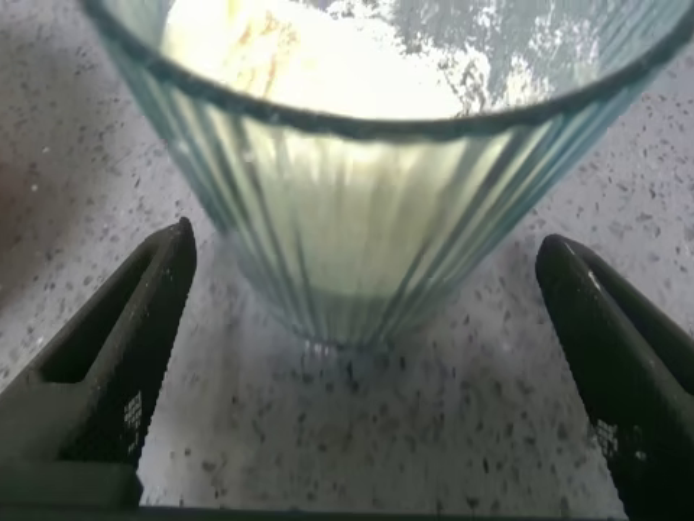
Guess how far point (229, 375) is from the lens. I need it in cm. 14 cm.
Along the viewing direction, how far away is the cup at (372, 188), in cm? 6 cm.
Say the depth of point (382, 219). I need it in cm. 6 cm.
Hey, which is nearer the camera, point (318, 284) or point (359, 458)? Point (318, 284).
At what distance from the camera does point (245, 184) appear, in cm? 6 cm.
